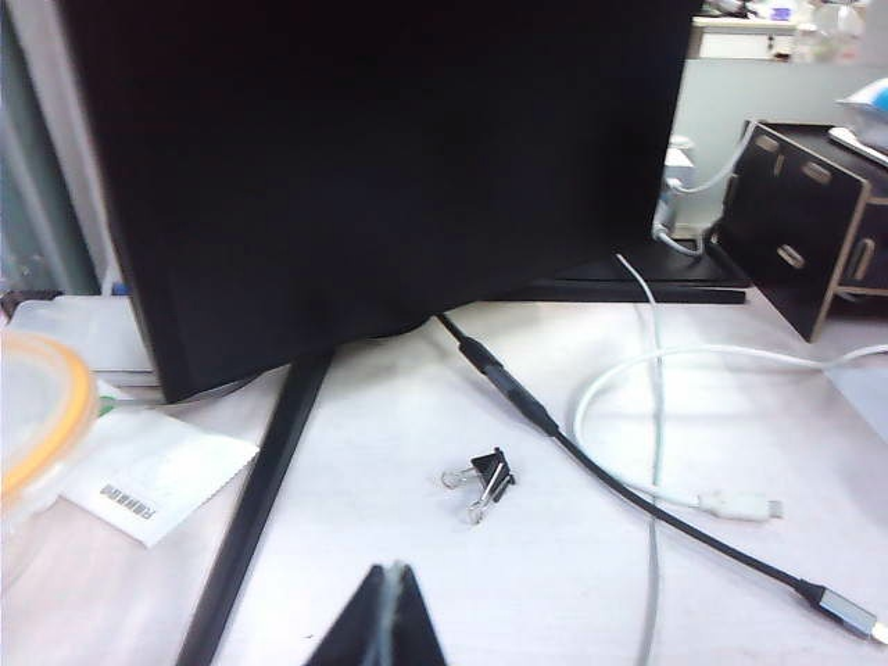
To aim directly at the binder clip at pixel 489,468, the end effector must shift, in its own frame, down.
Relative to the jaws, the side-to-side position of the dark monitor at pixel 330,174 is 5 cm left.
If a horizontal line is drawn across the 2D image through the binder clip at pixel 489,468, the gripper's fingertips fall below it.
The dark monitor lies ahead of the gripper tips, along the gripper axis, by 24 cm.
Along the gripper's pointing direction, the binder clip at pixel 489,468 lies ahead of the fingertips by 17 cm.
